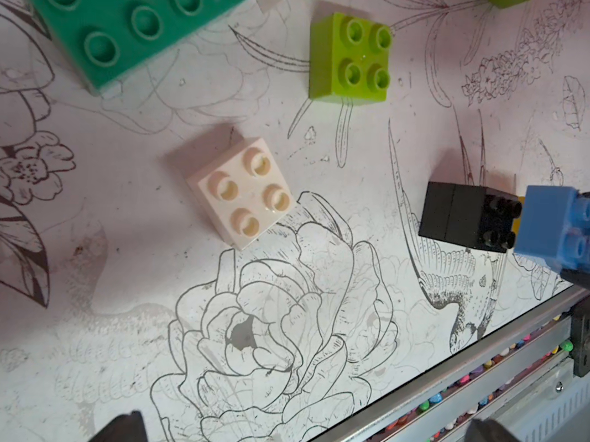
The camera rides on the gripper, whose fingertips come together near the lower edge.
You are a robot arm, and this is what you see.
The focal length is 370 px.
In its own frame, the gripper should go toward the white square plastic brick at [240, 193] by 27 mm left and 35 mm up.
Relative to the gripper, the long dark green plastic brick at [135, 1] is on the left.
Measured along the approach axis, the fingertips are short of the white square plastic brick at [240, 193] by 70 mm.
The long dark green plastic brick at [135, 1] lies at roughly 118 mm from the camera.
